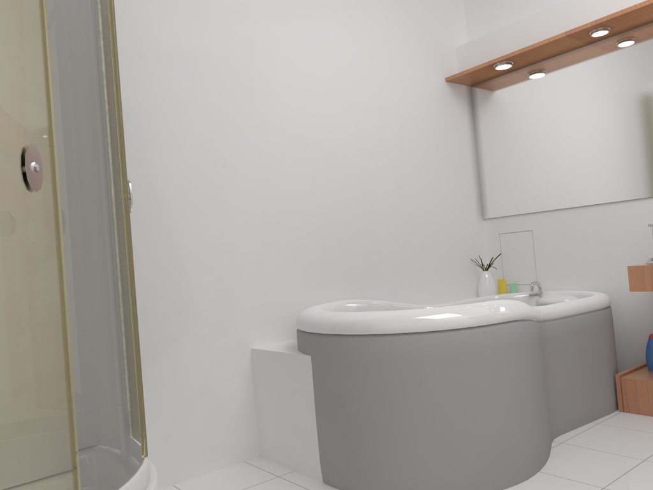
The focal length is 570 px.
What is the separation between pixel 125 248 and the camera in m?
1.89

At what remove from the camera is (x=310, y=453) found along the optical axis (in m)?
2.25

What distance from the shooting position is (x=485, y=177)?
12.2ft

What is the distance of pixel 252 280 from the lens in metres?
2.60

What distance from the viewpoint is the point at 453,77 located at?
3.54 metres

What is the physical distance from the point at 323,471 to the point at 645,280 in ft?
5.65

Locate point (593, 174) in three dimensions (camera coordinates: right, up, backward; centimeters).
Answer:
(149, 39, -316)

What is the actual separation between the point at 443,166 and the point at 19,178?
2684 millimetres

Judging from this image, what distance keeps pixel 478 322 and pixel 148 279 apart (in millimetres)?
1300

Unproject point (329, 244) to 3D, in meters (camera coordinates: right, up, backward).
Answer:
(0.01, 0.00, -2.90)

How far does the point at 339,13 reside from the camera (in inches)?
121

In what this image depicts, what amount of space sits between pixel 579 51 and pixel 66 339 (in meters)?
3.05

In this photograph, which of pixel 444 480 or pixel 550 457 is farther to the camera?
pixel 550 457

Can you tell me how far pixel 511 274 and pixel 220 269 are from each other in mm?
1982

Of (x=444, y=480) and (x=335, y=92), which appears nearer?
(x=444, y=480)

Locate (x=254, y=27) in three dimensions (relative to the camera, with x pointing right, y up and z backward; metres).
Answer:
(-0.34, 1.04, -2.71)

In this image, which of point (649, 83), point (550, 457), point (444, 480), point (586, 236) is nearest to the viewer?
point (444, 480)

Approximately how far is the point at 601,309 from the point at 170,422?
2085 mm

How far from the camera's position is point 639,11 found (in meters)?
2.73

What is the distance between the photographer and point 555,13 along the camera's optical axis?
3.15 metres

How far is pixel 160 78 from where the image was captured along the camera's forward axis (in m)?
2.39

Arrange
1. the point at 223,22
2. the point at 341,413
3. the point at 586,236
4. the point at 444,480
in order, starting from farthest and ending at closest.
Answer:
the point at 586,236, the point at 223,22, the point at 341,413, the point at 444,480

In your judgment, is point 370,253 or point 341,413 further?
point 370,253
